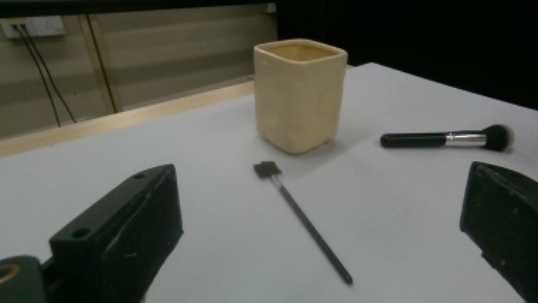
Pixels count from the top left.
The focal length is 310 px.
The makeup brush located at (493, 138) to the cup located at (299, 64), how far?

roughly 25.8 cm

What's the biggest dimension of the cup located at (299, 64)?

roughly 13.6 cm

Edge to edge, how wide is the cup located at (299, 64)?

roughly 9.6 cm

